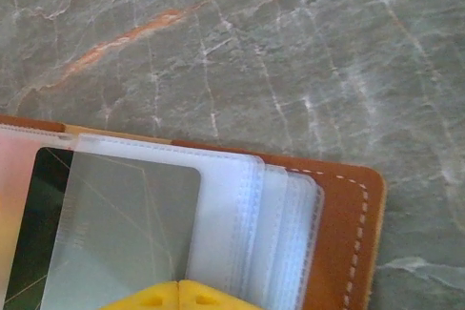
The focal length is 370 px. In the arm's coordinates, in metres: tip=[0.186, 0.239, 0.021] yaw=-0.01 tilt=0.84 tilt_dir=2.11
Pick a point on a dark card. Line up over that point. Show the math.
Dark card: at (120, 239)
Going straight down, the gripper lands at: (200, 295)
Gap right in the image ≈ -0.018 m
Gap up in the image ≈ 0.015 m
Image right, in the arm's axes = (cos(yaw), sin(yaw)) = (cos(-0.01), sin(-0.01)) = (1.000, -0.010)
Image up, in the arm's axes = (-sin(yaw), cos(yaw)) = (0.010, 1.000)
Move = gap right × image right + gap up × image up = -0.018 × (1.000, -0.010) + 0.015 × (0.010, 1.000) = (-0.018, 0.015) m
New position = tip + move = (0.186, 0.239) + (-0.018, 0.015) = (0.168, 0.254) m
Length of the move = √((-0.018)² + 0.015²) = 0.023 m
Lined up before the move (within 0.02 m)? 0.023 ≥ 0.02, so no
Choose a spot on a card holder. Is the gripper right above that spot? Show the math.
Card holder: at (339, 249)
Going straight down, the gripper lands at: (200, 295)
Gap right in the image ≈ 0.037 m
Gap up in the image ≈ 0.012 m
Image right, in the arm's axes = (cos(yaw), sin(yaw)) = (cos(-0.01), sin(-0.01)) = (1.000, -0.010)
Image up, in the arm's axes = (-sin(yaw), cos(yaw)) = (0.010, 1.000)
Move = gap right × image right + gap up × image up = 0.037 × (1.000, -0.010) + 0.012 × (0.010, 1.000) = (0.037, 0.012) m
New position = tip + move = (0.186, 0.239) + (0.037, 0.012) = (0.223, 0.251) m
Length of the move = √(0.037² + 0.012²) = 0.039 m
Lined up (within 0.02 m)? 0.039 ≥ 0.02, so no
